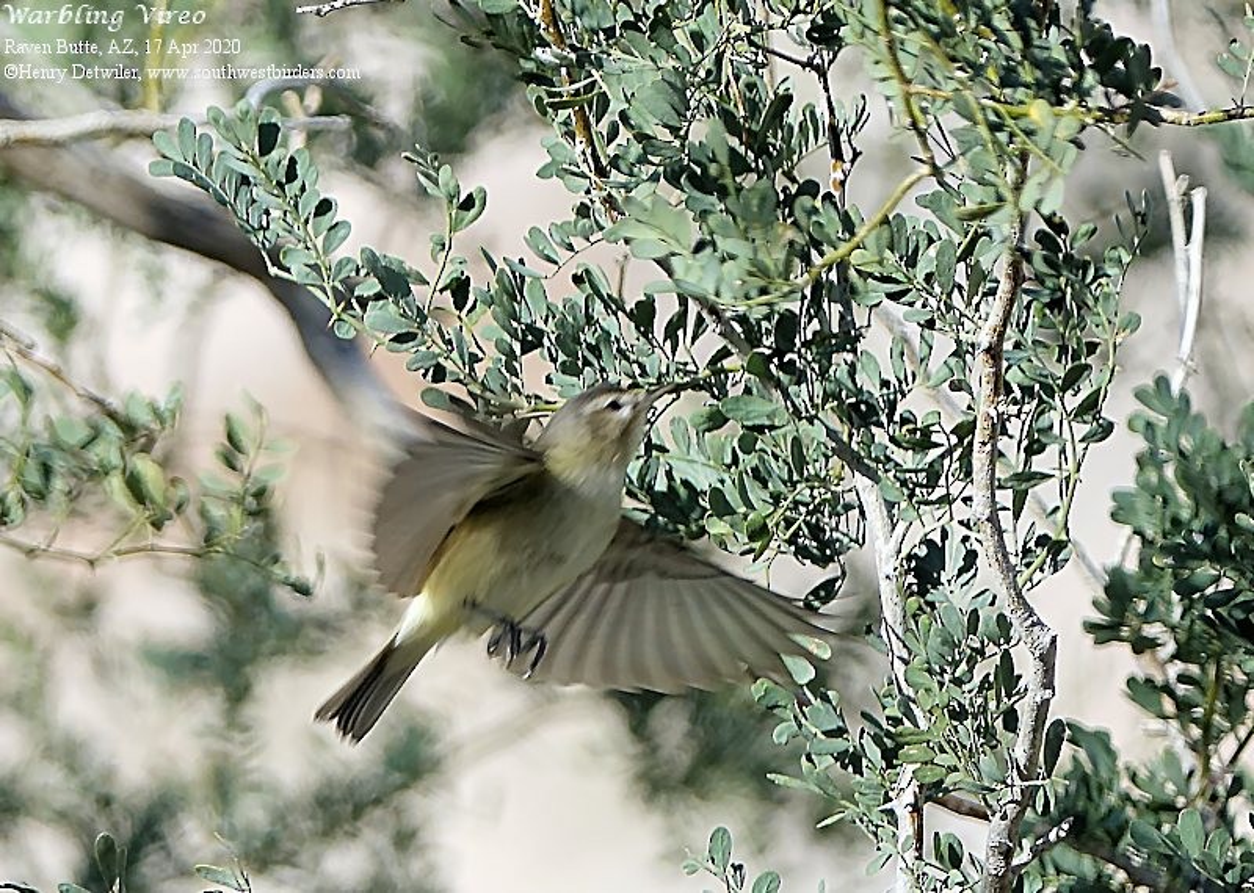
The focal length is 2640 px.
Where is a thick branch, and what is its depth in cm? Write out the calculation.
Location: (1003, 574)
Edges: (1010, 887), (1016, 179)
Apparent span = √((1016 - 1010)² + (887 - 179)²) = 708 px
Actual span ≈ 19.0 cm
Distance from the camera = focal length · actual span / apparent span = 2640 · 19.0 / 708 = 70.8 cm
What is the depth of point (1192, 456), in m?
0.780
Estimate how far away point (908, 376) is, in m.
0.807
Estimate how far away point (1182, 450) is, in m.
0.784
